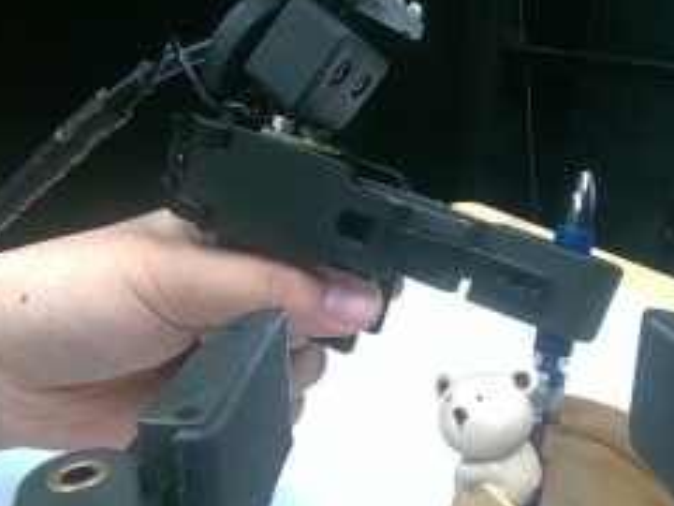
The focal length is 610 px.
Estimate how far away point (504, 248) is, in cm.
16.9
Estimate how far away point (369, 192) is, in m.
0.153
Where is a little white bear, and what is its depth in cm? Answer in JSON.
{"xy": [484, 411], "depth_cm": 16.7}
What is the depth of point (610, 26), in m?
1.339
